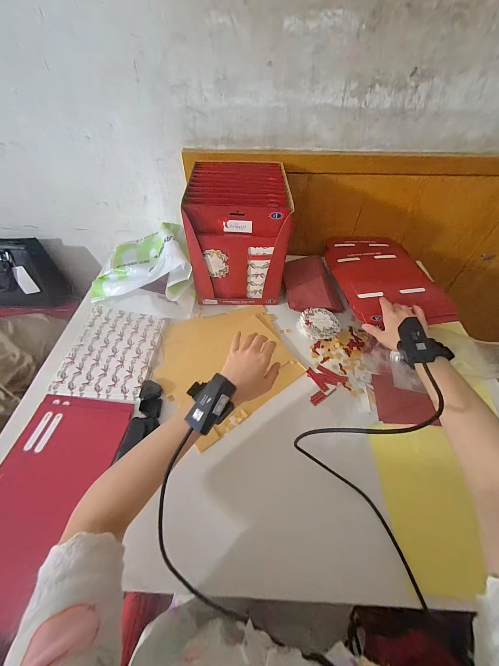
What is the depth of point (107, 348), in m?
0.543
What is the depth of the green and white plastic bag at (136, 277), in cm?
63.1
